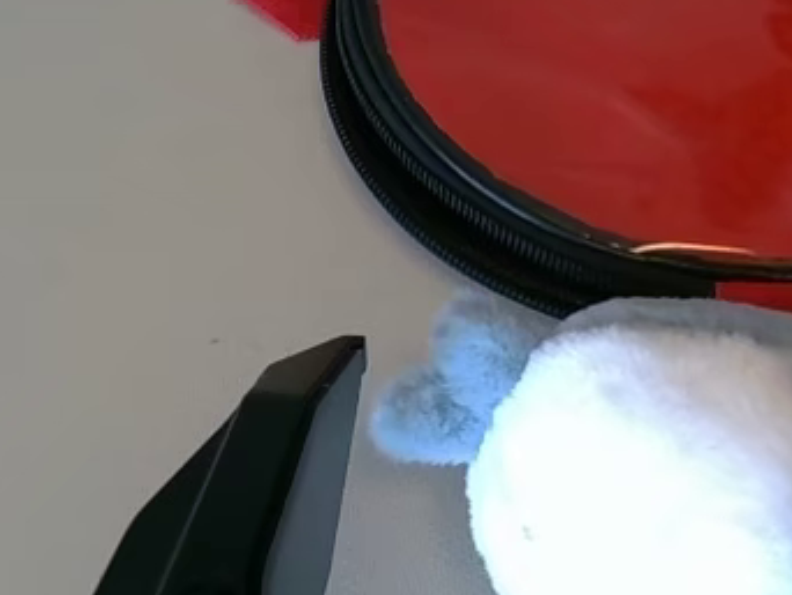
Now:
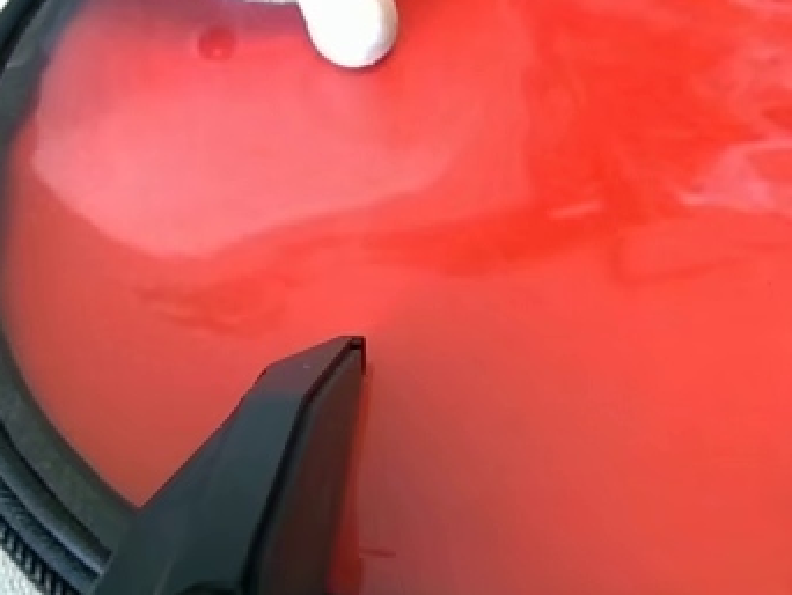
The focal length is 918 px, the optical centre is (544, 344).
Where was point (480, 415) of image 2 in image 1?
[624, 142]
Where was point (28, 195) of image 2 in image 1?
[384, 4]
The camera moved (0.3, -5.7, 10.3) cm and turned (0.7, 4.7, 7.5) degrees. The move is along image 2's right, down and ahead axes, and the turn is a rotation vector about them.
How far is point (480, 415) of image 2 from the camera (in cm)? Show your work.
In image 1: (624, 142)
Lens distortion: small
With the camera's turn undone = (624, 142) rotated by (-0.7, -4.7, -7.5) degrees = (522, 150)
Disparity in y = 150 - 415 = -265 px
Pixels from centre = 150 - 344 = -194 px
Depth = (focal length * move down - pixels from centre * move ahead) / disparity = (918 * (-5.7) - (-194) * 10.3) / (-265) = (-5232.6 - (-1998.2)) / (-265) = -3234.4 / (-265) = 12.2 cm
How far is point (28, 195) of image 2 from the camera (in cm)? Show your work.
In image 1: (384, 4)
Lens distortion: small
With the camera's turn undone = (384, 4) rotated by (-0.7, -4.7, -7.5) degrees = (263, 39)
Disparity in x = 263 - 28 = 235 px
Pixels from centre = 263 - 544 = -281 px
Depth = (focal length * move right - pixels from centre * move ahead) / disparity = (918 * 0.3 - (-281) * 10.3) / 235 = (275.4 - (-2894.3)) / 235 = 3169.7 / 235 = 13.5 cm
